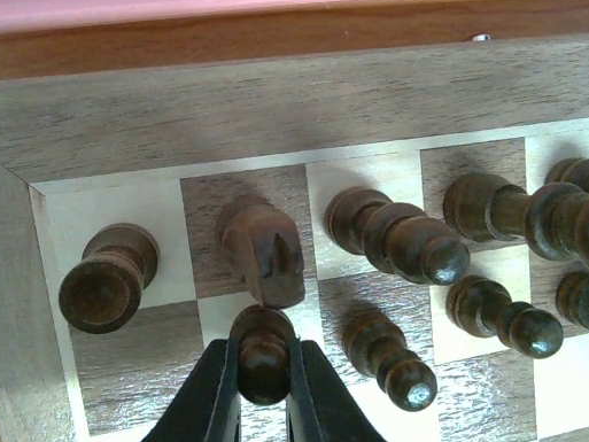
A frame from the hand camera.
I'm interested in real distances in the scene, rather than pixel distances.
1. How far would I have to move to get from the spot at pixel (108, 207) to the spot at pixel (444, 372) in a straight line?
about 100 millimetres
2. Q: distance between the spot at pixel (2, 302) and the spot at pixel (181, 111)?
about 60 millimetres
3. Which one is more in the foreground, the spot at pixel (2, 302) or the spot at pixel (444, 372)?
the spot at pixel (2, 302)
